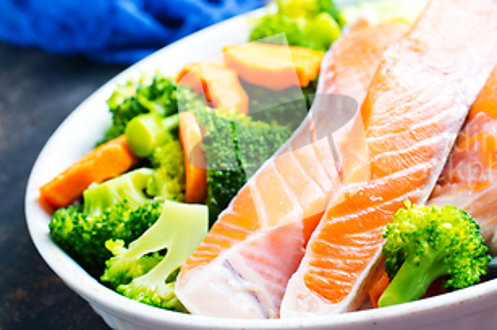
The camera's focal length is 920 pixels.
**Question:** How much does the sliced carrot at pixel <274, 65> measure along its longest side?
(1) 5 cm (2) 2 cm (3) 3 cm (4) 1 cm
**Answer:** 1

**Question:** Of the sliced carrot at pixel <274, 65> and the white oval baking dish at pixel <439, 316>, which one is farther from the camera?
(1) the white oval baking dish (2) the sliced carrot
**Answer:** 2

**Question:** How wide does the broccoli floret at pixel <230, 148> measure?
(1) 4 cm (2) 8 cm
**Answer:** 1

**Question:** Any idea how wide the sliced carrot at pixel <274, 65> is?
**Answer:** 2 cm.

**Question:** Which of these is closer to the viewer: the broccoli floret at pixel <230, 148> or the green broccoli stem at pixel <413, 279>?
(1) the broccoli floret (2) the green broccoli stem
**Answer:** 2

